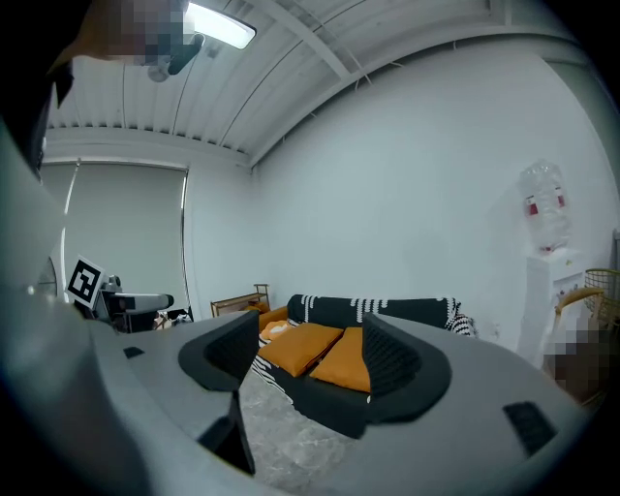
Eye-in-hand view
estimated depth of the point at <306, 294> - 1556 mm
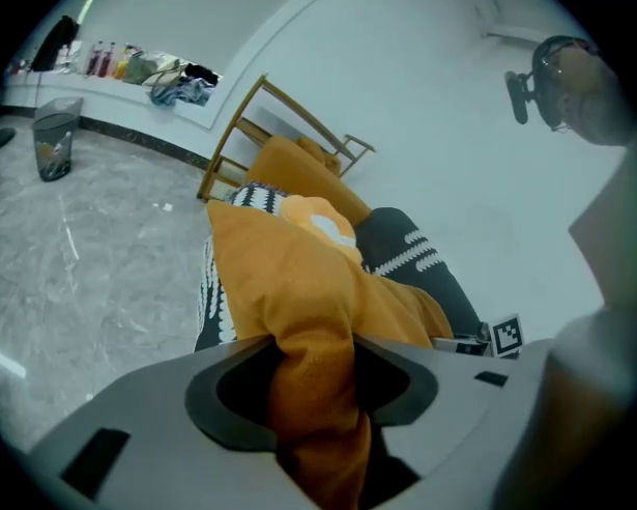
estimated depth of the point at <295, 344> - 72 mm
